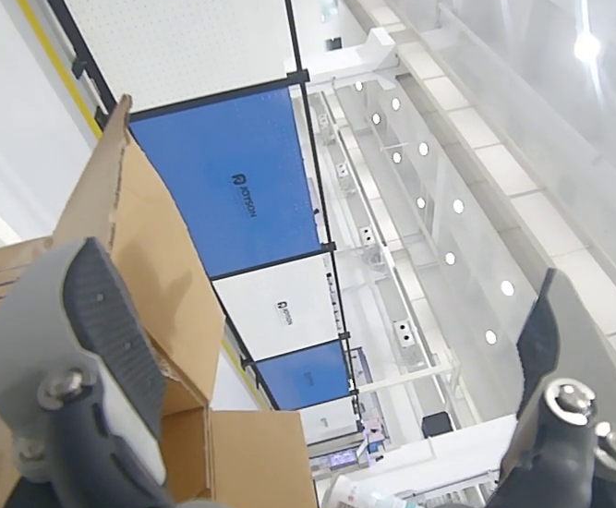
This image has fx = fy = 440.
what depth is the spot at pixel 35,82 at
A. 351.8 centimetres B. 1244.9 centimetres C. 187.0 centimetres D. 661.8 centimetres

C

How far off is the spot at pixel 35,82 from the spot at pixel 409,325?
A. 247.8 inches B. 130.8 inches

A

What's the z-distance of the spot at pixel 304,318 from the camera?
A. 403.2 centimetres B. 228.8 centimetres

A

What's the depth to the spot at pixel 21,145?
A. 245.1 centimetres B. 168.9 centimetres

B

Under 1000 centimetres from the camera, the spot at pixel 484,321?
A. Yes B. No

A

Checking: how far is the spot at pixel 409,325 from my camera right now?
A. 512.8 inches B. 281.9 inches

B

